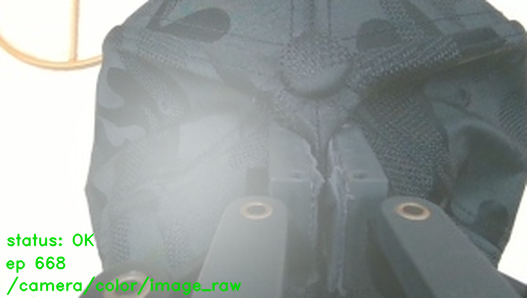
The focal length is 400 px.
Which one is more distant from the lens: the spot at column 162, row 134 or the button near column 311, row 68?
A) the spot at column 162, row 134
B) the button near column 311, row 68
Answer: A)
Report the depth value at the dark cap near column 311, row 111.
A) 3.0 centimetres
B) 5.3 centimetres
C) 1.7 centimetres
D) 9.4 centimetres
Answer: D)
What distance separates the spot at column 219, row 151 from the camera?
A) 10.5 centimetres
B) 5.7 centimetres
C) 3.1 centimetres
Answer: A)
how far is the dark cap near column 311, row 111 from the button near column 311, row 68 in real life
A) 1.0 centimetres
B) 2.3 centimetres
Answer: A)
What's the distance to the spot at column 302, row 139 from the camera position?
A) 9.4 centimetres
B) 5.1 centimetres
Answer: A)
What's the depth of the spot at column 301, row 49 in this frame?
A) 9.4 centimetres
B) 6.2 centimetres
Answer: A)
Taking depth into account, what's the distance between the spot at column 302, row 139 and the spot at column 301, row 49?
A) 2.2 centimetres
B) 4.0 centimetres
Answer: A)
